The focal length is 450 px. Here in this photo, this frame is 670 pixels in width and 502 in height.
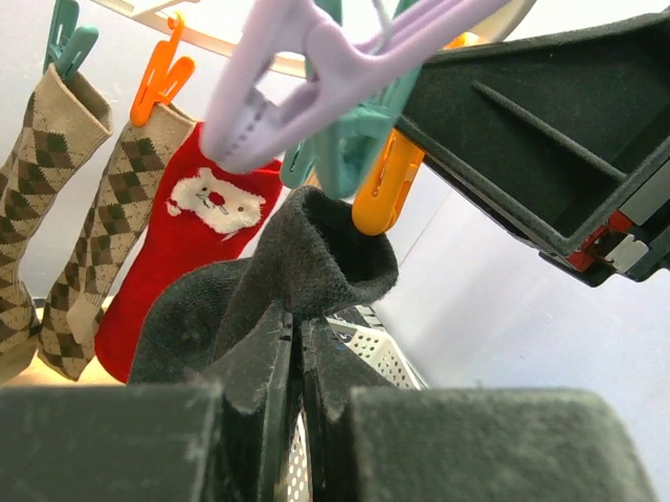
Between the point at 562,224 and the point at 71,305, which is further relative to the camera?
the point at 71,305

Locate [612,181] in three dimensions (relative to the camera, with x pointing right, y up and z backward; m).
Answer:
(0.073, 0.018, -0.124)

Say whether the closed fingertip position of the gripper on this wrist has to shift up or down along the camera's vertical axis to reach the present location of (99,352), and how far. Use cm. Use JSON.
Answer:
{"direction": "down", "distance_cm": 6.5}

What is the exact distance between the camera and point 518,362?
766 mm

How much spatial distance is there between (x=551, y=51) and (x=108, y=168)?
289 millimetres

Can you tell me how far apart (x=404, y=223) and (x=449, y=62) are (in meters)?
0.770

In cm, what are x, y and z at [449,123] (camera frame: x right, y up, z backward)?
(3.3, 3.7, -13.5)

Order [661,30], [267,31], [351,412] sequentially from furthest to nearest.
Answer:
[661,30], [267,31], [351,412]

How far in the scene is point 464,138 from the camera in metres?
0.135

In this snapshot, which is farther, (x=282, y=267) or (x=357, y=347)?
(x=357, y=347)

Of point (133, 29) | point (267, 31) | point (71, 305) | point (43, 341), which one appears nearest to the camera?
point (267, 31)

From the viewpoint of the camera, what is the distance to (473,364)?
82.5 centimetres

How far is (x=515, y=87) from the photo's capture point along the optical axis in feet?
0.430

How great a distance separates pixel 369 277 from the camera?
0.149 metres

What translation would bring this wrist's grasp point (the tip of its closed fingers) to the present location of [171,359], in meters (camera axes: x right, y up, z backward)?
(-0.051, -0.023, -0.021)

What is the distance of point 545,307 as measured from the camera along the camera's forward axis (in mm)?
742

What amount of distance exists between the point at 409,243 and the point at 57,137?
73.5cm

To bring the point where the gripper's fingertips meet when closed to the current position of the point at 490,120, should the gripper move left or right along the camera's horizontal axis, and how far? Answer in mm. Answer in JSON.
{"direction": "right", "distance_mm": 57}

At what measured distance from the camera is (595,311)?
0.690 m

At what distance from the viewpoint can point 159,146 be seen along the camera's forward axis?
30.2cm

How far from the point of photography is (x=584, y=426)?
0.033 m

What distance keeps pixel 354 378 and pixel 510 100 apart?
0.093 meters

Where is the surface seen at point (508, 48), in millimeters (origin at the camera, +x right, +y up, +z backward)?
(48, 56, -129)

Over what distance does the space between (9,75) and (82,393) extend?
516mm

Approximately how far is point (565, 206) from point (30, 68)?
49.2cm

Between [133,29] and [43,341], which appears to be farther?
[133,29]

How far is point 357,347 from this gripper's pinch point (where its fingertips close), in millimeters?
597
